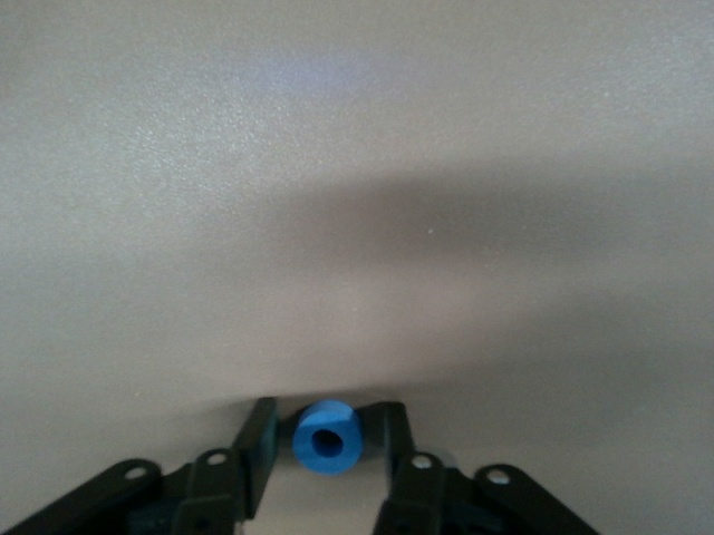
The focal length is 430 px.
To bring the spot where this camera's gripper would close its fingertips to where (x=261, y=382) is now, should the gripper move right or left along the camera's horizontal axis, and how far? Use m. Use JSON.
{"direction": "left", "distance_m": 0.024}

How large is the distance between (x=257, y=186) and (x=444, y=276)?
0.225 ft

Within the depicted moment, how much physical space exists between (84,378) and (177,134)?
0.095 metres

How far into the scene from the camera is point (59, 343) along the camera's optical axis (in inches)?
6.03

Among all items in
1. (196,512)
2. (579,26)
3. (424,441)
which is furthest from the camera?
(424,441)

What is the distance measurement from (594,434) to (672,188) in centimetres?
8.8

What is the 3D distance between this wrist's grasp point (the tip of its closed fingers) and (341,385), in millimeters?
22

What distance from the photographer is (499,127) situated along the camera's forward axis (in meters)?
0.135

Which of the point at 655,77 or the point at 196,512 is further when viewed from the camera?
the point at 655,77

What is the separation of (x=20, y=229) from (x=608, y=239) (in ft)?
0.647

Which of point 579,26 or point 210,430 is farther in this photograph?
point 210,430

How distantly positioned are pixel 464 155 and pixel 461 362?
70mm

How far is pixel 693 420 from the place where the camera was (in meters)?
0.152

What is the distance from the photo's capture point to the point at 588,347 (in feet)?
0.486

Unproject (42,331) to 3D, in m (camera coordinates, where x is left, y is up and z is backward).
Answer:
(0.113, -0.022, -0.152)

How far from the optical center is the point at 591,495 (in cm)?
15.9

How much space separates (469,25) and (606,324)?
0.108m

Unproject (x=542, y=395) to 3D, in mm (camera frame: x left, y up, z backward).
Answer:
(-65, -45, -152)

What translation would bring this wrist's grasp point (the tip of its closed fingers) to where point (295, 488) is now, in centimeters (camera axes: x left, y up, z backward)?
(1.4, -2.3, 0.2)

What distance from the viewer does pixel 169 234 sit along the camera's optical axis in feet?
0.475

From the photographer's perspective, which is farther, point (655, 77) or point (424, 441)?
point (424, 441)

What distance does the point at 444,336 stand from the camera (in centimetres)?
14.9

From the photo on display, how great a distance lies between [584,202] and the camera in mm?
139

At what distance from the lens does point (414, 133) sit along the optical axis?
136mm

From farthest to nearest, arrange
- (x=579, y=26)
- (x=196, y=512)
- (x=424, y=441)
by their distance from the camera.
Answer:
(x=424, y=441), (x=579, y=26), (x=196, y=512)

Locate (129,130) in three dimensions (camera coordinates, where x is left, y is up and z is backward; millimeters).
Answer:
(74, 45, -139)

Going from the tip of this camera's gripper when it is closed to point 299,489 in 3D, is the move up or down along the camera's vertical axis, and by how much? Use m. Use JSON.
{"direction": "down", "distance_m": 0.023}
